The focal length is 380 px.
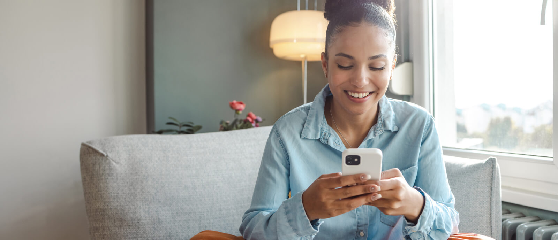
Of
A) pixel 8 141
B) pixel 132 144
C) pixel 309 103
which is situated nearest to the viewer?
pixel 309 103

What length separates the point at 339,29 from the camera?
2.29ft

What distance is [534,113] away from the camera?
1163mm

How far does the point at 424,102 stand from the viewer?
4.69 ft

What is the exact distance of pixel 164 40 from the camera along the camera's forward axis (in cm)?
208

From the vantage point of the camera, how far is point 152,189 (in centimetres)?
106

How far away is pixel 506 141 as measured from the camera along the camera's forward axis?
4.18 ft

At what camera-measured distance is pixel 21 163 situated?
1.82 metres

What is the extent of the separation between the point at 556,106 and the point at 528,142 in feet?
0.55

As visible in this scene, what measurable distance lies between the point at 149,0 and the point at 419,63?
60.0 inches

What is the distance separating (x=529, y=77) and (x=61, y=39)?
205 centimetres

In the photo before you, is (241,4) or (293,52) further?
(241,4)

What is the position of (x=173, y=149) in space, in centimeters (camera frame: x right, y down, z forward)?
(-32, 9, 114)

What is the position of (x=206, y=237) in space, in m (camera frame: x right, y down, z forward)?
(-0.15, 0.24, 0.77)

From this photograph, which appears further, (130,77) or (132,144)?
(130,77)

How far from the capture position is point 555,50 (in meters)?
1.07

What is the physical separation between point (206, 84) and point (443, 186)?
1637mm

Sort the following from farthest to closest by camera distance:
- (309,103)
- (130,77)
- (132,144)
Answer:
(130,77) > (132,144) > (309,103)

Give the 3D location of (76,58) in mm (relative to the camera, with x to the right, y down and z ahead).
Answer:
(-1054, -320, 1965)

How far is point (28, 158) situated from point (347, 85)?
1.78m

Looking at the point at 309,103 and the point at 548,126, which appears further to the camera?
the point at 548,126

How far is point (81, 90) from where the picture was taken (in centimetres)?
198

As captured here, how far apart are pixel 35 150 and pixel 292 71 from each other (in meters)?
1.44
